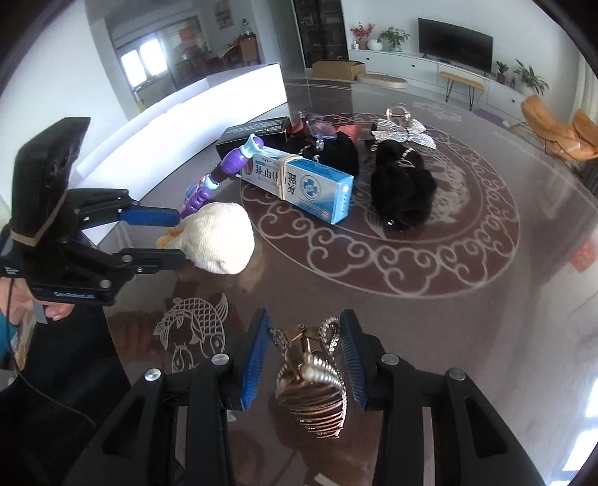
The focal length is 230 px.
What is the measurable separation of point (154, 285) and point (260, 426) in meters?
0.161

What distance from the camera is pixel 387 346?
13.2 cm

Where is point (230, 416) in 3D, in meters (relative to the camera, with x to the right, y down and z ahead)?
(-0.048, 0.107, 0.119)

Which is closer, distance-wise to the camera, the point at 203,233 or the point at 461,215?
the point at 203,233

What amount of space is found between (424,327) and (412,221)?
0.087 m

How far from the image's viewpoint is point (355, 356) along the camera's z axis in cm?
8.1

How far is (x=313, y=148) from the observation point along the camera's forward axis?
8.27 inches

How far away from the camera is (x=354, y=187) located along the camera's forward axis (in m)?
0.219

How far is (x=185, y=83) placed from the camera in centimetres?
353.6

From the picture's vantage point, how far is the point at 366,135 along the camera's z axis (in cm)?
27.8

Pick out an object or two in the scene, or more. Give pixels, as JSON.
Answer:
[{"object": "glass table", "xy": [466, 317]}]

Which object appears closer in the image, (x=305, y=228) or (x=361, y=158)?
(x=305, y=228)

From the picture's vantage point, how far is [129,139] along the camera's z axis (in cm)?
24.0

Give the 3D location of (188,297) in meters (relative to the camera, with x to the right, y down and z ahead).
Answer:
(-0.098, 0.035, 0.177)

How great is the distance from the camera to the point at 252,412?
120mm

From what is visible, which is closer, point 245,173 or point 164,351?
point 164,351

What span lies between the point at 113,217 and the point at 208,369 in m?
0.182

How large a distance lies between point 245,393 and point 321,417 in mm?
45
